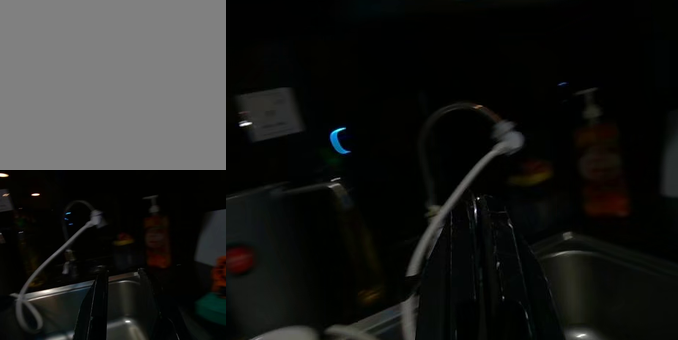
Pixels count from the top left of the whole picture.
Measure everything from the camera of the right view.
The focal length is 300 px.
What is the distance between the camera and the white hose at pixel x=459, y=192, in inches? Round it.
approx. 19 in
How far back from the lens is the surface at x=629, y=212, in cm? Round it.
approx. 63 cm
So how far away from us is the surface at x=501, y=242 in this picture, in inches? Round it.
approx. 3 in
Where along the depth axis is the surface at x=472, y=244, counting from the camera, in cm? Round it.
approx. 8 cm
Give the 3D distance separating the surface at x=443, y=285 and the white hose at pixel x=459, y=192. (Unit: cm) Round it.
approx. 42 cm
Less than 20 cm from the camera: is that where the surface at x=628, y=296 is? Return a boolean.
false
